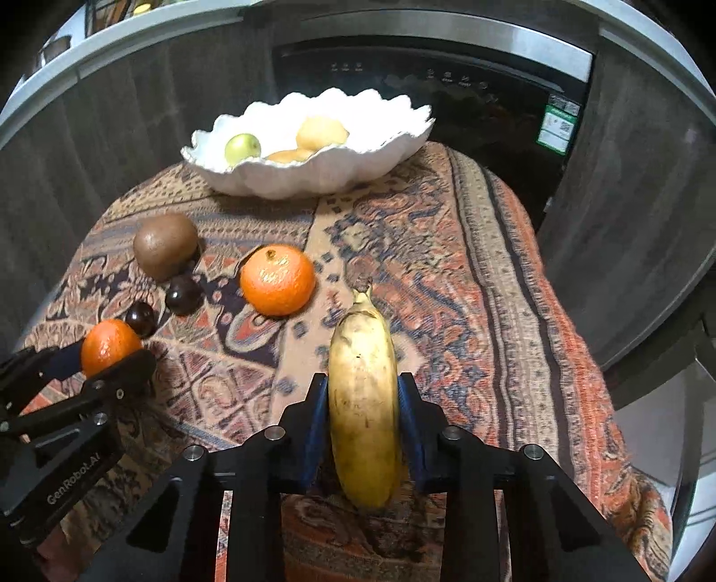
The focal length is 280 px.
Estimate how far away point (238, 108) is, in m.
0.457
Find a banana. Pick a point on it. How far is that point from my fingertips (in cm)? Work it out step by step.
Where the fingertips would meet: at (363, 384), depth ≈ 12.9 cm
Banana: at (361, 356), depth ≈ 11.1 cm
Forward = object depth − fingertip depth = 11.1 − 12.9 = -1.8 cm
Right of the fingertips ≈ -0.1 cm
Down from the fingertips ≈ -1.7 cm
Straight-line distance = √(forward² + right² + down²) = √((-1.8)² + (-0.1)² + (-1.7)²) = 2.5 cm
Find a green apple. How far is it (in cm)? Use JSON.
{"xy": [242, 146], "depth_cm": 26.2}
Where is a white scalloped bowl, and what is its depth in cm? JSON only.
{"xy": [391, 144], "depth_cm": 19.5}
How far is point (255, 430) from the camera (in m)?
0.130
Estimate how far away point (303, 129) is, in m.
0.259
